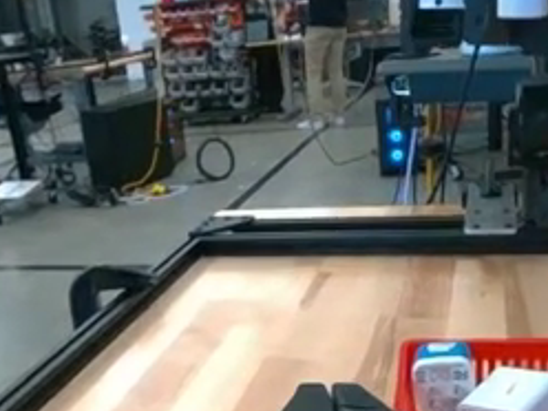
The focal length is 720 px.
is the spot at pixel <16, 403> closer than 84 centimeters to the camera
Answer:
Yes
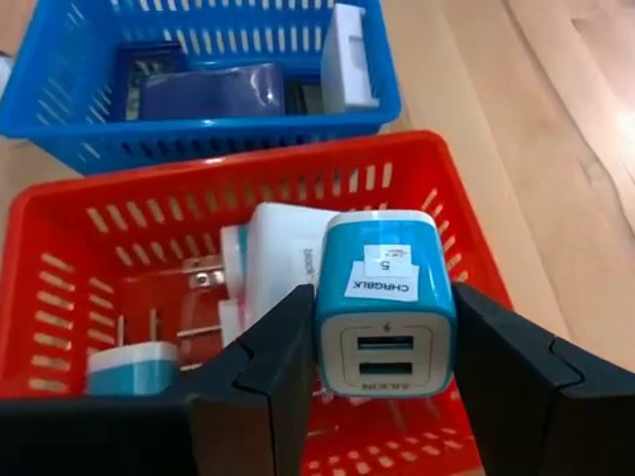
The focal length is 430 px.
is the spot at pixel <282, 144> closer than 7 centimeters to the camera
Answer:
No
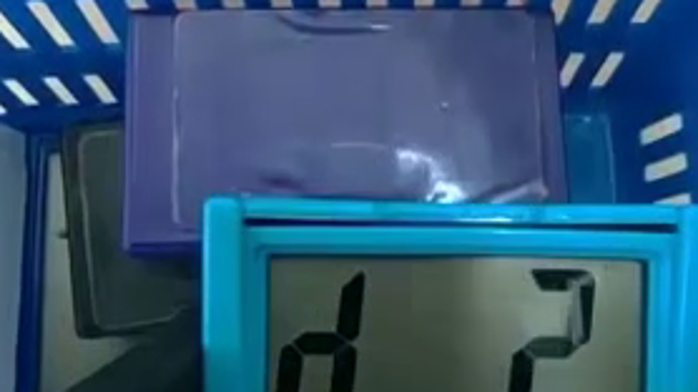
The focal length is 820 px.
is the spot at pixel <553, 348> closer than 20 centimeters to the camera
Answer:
Yes
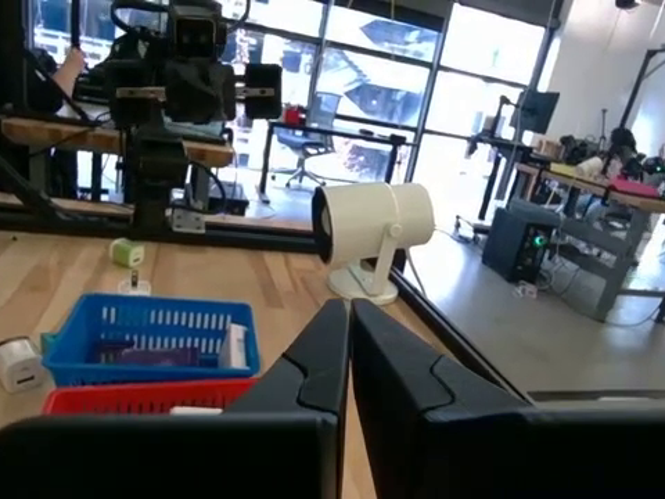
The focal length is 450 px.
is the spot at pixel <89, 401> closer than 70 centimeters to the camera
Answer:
Yes
